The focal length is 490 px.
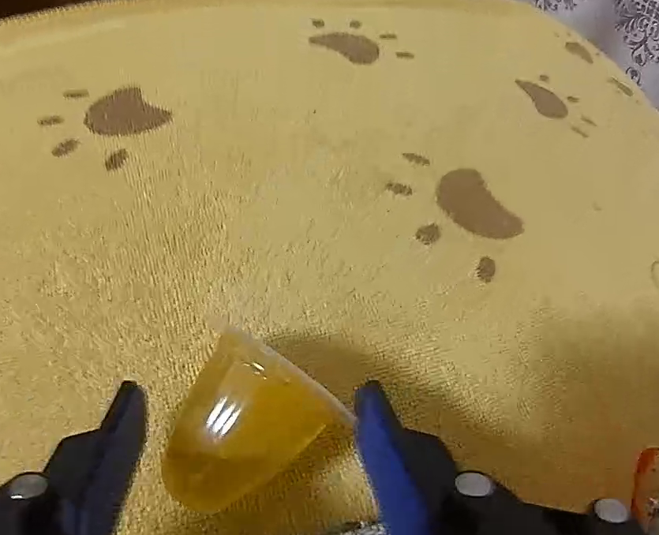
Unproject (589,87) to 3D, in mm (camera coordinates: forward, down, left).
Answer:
(325, -138, -211)

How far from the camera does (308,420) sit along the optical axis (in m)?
0.111

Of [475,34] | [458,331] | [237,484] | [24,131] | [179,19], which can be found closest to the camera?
[237,484]

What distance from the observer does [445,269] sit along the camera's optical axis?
0.183 m

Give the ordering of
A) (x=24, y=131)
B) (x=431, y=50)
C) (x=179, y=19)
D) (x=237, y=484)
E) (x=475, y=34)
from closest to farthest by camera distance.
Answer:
(x=237, y=484)
(x=24, y=131)
(x=179, y=19)
(x=431, y=50)
(x=475, y=34)

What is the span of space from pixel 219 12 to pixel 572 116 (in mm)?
246

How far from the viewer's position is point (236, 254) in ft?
0.558

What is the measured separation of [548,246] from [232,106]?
0.530 feet

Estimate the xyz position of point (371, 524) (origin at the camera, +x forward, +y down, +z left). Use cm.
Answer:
(11.4, 6.6, -1.3)

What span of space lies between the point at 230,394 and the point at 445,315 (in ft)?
0.297

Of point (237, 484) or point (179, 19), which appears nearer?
point (237, 484)

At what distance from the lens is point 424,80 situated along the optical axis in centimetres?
27.1

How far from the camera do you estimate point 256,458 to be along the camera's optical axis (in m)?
0.109

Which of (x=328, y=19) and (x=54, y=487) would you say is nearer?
(x=54, y=487)

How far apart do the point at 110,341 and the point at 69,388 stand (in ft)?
0.067

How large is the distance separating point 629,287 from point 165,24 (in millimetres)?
302

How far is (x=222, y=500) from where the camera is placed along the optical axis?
11.0 centimetres

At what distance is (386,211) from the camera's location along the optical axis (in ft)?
0.644

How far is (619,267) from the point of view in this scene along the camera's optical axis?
20.6 cm

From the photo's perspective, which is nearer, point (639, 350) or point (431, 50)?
point (639, 350)

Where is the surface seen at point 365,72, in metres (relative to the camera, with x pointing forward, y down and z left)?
(0.263, -0.111, -0.023)

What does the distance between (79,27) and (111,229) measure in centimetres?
18.5

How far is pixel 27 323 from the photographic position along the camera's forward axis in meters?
0.136
